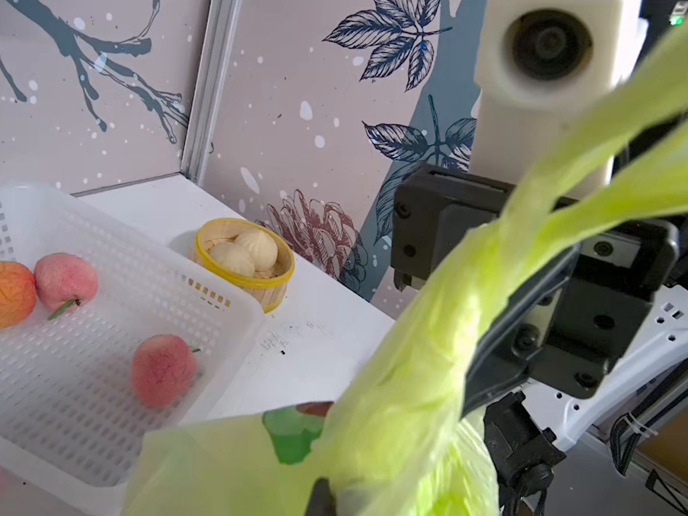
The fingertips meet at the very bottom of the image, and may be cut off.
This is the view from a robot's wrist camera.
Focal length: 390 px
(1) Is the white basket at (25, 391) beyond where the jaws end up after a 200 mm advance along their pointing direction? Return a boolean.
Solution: True
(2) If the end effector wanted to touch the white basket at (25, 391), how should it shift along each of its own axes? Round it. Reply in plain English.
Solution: Using the gripper's own axes, the move from the fingertips to the white basket at (25, 391) is 31 cm left, 19 cm down and 24 cm forward.
